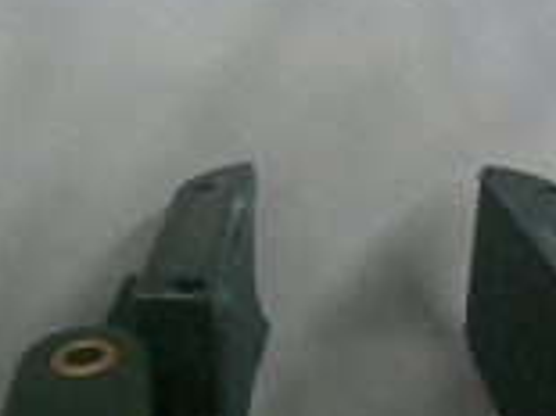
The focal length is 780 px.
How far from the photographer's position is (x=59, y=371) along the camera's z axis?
0.219 ft

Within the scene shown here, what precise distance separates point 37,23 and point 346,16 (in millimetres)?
57

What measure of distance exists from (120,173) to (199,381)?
0.062m

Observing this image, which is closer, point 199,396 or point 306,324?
point 199,396

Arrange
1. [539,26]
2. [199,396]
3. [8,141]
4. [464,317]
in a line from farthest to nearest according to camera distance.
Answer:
[539,26], [8,141], [464,317], [199,396]

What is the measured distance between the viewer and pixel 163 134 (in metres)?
0.133

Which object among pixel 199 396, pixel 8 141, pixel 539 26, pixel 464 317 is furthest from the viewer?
pixel 539 26

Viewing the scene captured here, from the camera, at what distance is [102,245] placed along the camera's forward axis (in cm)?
12.2

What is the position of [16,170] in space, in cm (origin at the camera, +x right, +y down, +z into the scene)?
(-4.2, -0.6, 12.7)

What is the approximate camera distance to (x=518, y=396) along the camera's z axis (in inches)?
3.26

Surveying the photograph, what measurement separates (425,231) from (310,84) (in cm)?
3.7

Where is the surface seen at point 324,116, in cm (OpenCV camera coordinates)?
(0.8, -1.6, 13.5)

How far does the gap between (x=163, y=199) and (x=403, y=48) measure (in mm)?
53

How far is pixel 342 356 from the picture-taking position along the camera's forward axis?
0.113m

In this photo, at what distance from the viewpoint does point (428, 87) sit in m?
0.140

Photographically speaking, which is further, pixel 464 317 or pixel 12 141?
pixel 12 141

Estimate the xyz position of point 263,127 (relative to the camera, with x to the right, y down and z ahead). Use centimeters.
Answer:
(-0.2, -1.4, 13.3)

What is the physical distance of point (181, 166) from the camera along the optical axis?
5.12 inches

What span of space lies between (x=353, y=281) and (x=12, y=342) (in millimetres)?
51

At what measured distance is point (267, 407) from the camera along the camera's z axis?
0.331 feet

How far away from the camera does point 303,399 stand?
108 mm

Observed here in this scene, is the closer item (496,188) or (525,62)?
(496,188)

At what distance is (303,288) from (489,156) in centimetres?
3.7
